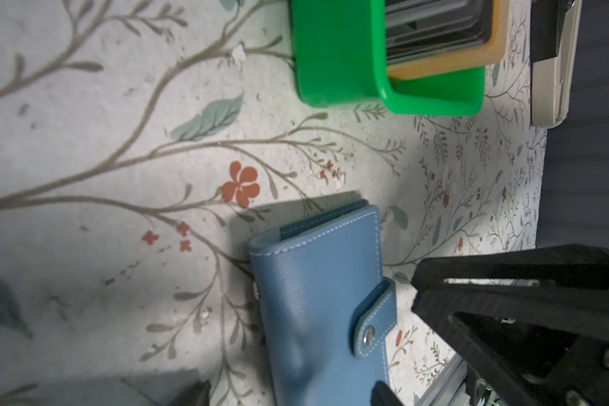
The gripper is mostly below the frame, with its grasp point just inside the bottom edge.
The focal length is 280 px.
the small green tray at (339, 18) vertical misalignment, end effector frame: up: 4.2 inches
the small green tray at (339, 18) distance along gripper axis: 1.6 inches
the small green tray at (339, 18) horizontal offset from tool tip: right: 0.7 inches
